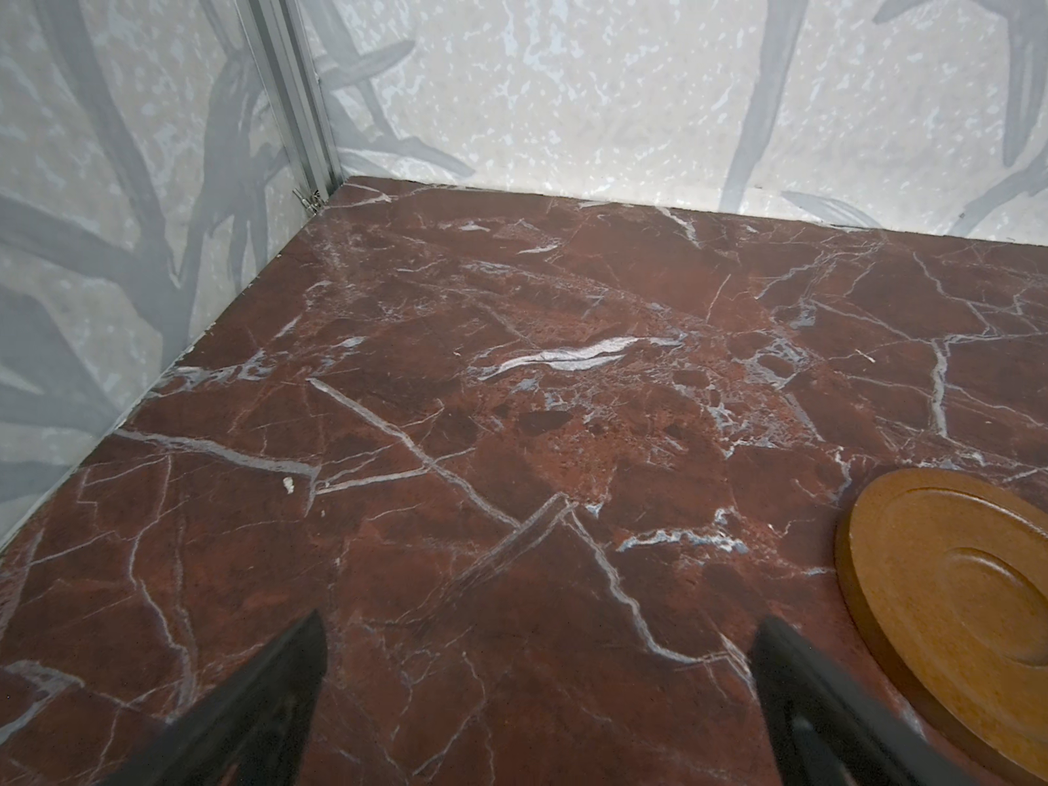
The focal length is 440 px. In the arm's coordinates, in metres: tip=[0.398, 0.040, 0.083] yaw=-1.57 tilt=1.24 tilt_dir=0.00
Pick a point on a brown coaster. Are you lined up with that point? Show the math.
Brown coaster: at (1005, 626)
Going straight down, the gripper lands at: (530, 722)
Offset right in the picture: about 0.179 m
Offset up in the picture: about 0.027 m
Picture right, in the arm's axes = (cos(yaw), sin(yaw)) = (cos(-1.57), sin(-1.57)) = (0.001, -1.000)
Picture up, in the arm's axes = (-sin(yaw), cos(yaw)) = (1.000, 0.001)
Move = offset right * picture right + offset up * picture up = 0.179 * (0.001, -1.000) + 0.027 * (1.000, 0.001) = (0.027, -0.179) m
New position = tip + move = (0.398, 0.040) + (0.027, -0.179) = (0.425, -0.139) m
Distance to move = sqrt(0.027^2 + (-0.179)^2) = 0.181 m
Lined up (within 0.02 m)? 0.181 >= 0.02, so no
